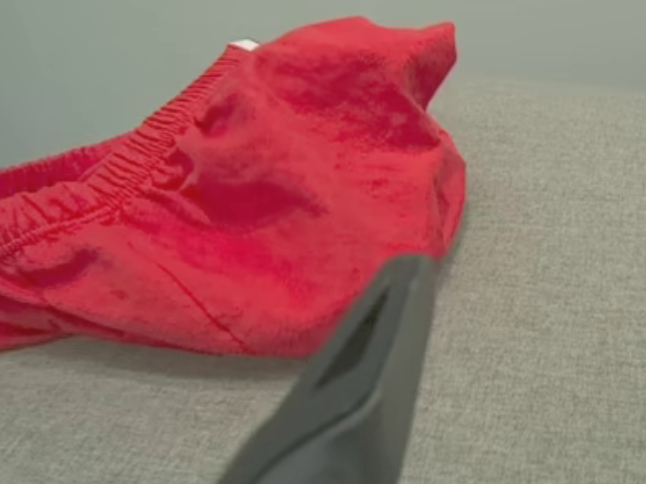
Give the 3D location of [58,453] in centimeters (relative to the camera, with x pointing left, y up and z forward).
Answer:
(7.4, -6.2, 26.4)

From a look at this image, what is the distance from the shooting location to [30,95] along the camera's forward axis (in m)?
0.97

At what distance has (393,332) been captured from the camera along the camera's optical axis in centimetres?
8.9

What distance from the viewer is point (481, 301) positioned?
0.921 ft

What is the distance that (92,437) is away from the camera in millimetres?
267

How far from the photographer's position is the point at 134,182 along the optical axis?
301mm

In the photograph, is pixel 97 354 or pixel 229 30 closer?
pixel 97 354

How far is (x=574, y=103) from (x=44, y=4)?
652 mm

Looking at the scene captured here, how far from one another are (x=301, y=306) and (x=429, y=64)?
0.328ft

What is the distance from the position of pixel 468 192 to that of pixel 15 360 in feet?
0.58

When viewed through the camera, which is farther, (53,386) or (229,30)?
(229,30)

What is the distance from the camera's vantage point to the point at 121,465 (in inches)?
10.04

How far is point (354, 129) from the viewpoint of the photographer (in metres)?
0.28

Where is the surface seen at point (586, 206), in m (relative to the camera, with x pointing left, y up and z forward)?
(-0.109, 0.015, 0.321)

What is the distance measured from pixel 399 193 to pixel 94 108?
0.73m

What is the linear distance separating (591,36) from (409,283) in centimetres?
68.3

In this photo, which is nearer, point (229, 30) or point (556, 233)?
point (556, 233)

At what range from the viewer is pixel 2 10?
36.41 inches

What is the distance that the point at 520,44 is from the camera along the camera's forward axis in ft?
2.42

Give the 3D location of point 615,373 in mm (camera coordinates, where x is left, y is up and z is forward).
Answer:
(-92, -43, 241)

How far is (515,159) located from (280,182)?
0.14 m
